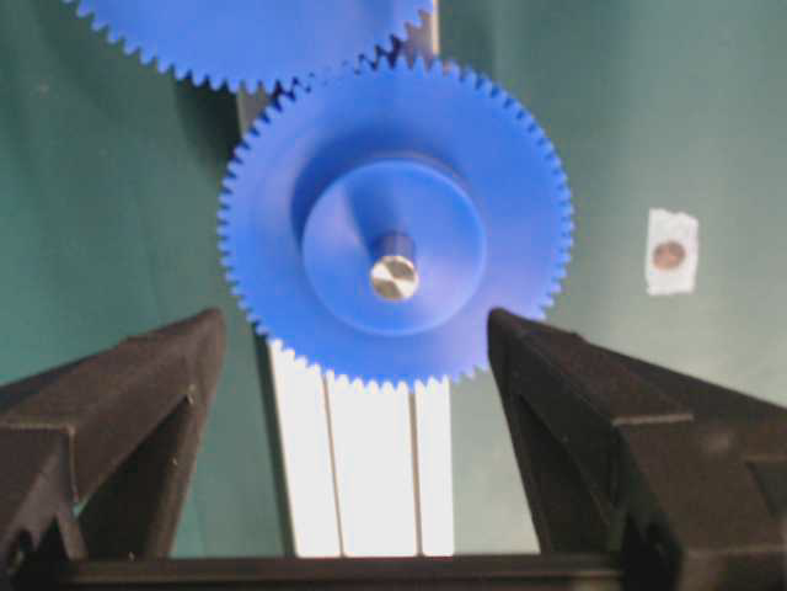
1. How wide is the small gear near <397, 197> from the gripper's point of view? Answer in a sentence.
The small gear near <397, 197> measures 101 millimetres across.
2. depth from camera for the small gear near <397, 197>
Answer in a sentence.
The camera's distance to the small gear near <397, 197> comes out to 211 millimetres.
